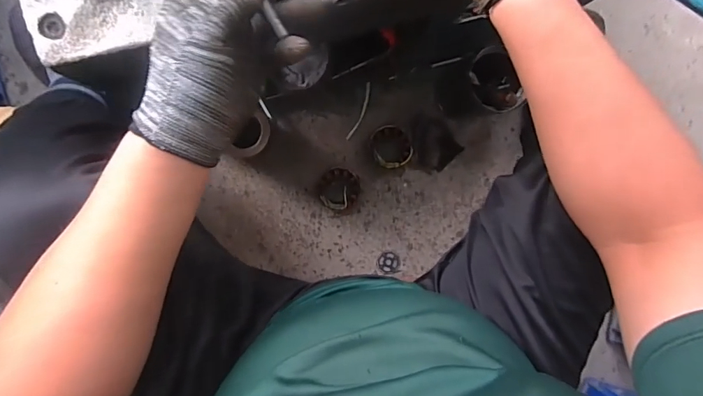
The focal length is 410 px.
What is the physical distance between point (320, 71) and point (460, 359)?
0.572 metres

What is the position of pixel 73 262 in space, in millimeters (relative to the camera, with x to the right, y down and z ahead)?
(-198, 46, 293)

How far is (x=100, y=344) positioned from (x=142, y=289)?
0.155ft

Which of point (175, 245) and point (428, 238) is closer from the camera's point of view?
point (175, 245)

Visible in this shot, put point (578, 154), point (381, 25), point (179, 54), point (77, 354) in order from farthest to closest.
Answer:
1. point (381, 25)
2. point (578, 154)
3. point (77, 354)
4. point (179, 54)

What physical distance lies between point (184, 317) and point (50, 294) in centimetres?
12.2

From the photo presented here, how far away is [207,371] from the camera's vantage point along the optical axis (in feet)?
1.372

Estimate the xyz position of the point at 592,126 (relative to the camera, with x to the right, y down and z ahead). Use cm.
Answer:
(19.1, -5.6, 32.6)

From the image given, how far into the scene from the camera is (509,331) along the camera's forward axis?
448 millimetres

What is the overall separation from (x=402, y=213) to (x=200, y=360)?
54.2 cm

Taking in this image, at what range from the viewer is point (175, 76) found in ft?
0.883

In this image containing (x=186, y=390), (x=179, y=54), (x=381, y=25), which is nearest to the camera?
(x=179, y=54)

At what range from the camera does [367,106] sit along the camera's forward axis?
0.838 metres

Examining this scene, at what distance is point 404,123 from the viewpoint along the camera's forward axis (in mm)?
858

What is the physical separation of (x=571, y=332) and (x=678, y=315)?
0.152 metres

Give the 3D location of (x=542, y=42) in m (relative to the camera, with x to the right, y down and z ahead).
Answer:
(0.154, -0.126, 0.333)

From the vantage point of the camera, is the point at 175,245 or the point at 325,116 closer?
the point at 175,245

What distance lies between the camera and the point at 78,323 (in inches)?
11.45

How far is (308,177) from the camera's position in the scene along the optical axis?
32.99 inches

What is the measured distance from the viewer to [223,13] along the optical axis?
27.0 centimetres

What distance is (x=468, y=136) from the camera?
883 mm

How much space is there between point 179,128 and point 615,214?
346 millimetres

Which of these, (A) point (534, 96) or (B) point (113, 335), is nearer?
(B) point (113, 335)
